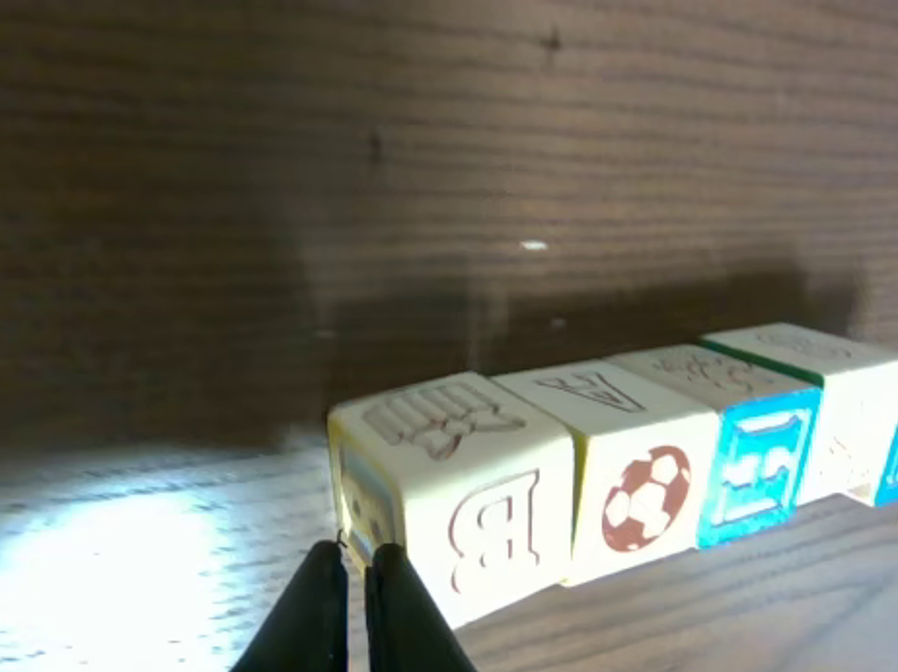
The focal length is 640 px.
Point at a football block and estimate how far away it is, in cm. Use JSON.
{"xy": [645, 429], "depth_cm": 10.5}
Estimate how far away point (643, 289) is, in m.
0.139
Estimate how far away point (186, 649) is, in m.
0.117
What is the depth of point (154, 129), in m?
0.089
